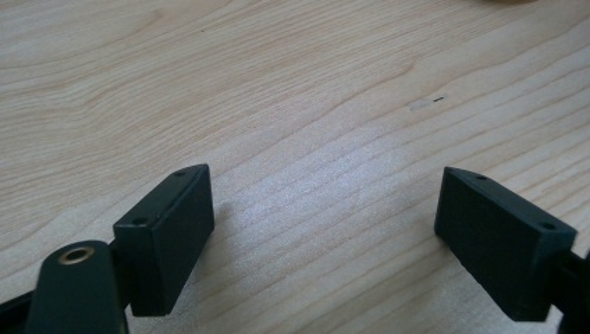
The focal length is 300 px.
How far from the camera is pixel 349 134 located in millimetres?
123

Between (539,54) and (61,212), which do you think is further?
(539,54)

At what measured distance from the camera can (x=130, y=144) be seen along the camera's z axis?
120 mm

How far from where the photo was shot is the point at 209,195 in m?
0.088

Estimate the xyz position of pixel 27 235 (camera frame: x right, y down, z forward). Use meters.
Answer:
(-0.092, 0.023, 0.103)

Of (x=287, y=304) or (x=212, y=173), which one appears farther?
(x=212, y=173)

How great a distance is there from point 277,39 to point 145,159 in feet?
0.275

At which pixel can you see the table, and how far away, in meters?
(278, 84), 0.135 meters

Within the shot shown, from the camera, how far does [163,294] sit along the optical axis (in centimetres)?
6.4

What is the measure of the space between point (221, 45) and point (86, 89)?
63mm

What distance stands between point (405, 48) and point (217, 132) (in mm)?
99

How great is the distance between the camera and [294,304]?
0.307 feet

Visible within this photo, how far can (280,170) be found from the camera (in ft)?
0.378

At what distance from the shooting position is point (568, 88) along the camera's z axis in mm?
135

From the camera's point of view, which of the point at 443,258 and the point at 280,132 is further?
the point at 280,132

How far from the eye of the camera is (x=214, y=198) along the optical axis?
0.361 feet

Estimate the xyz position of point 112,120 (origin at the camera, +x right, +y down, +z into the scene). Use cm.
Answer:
(-7.6, -2.0, 12.5)
